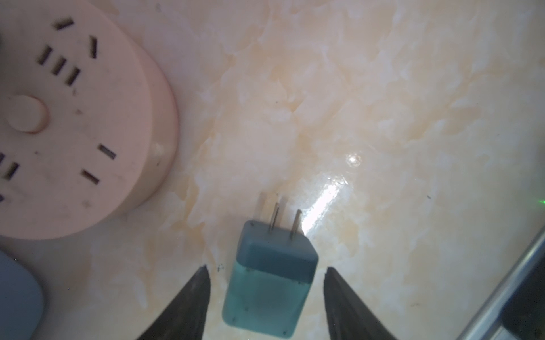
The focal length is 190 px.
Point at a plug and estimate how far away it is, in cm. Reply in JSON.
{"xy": [265, 294], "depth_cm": 9.6}
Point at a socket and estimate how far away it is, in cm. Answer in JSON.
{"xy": [73, 117], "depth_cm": 8.0}
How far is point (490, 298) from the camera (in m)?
0.134
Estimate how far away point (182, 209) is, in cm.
11.5
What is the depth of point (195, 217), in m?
0.116
